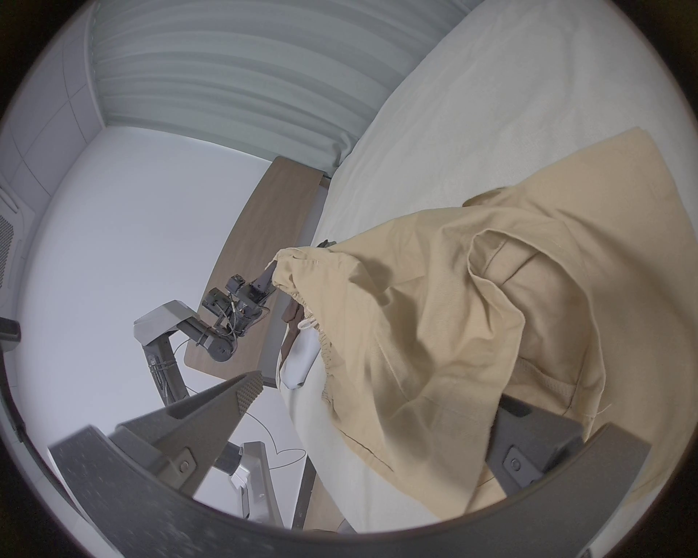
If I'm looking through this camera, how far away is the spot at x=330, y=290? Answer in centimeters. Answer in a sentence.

The spot at x=330, y=290 has a depth from the camera of 23.6 cm.

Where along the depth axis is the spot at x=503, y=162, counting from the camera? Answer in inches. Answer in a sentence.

Seen from the camera, the spot at x=503, y=162 lies at a depth of 5.3 in.

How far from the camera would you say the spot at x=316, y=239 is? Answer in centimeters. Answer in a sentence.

Looking through the camera, the spot at x=316, y=239 is about 98.2 cm away.

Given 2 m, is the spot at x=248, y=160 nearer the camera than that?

yep

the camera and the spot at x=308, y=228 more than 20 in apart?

yep

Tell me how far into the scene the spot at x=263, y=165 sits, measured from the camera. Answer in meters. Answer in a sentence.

The spot at x=263, y=165 lies at roughly 1.233 m from the camera.

